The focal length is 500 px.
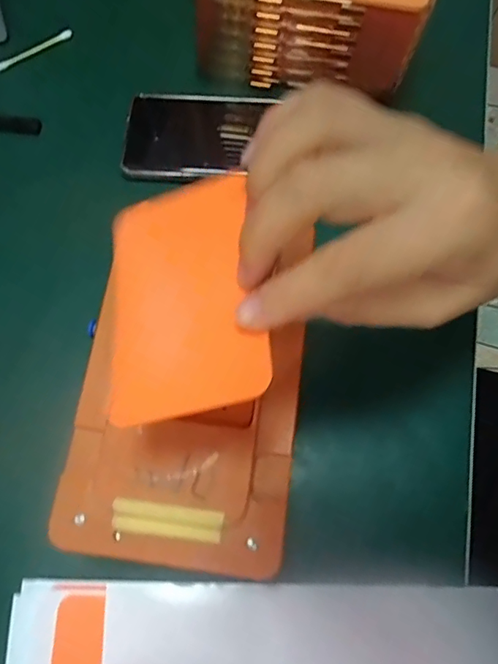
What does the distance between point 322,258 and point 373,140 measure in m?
0.042

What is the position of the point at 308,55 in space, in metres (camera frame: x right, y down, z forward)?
(0.044, -0.203, 0.387)

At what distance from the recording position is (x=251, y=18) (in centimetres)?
37.3

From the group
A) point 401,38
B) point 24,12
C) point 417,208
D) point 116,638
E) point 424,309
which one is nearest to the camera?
point 417,208

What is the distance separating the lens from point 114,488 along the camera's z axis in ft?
0.783

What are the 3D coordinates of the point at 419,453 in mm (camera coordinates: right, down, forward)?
(112, 82, 328)

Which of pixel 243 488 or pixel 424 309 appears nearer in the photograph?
pixel 424 309

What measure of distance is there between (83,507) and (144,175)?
248 mm

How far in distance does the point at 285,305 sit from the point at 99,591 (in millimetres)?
211

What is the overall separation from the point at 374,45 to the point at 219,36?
0.115 m

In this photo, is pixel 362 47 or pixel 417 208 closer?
pixel 417 208

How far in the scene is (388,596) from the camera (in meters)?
0.280

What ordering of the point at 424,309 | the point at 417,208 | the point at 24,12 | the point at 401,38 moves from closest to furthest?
the point at 417,208, the point at 424,309, the point at 401,38, the point at 24,12

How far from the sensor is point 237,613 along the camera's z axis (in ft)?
0.892

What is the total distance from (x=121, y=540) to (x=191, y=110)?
329 millimetres

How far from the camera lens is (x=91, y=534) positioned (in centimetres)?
23.5

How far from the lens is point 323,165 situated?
6.60 inches

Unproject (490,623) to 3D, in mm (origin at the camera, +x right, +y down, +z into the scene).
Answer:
(137, 167, 277)

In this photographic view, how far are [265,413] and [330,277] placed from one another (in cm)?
10.4

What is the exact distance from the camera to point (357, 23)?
1.187 feet

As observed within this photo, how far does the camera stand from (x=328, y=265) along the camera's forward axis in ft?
0.570

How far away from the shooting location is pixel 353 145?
6.70 inches

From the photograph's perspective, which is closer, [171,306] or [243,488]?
[171,306]
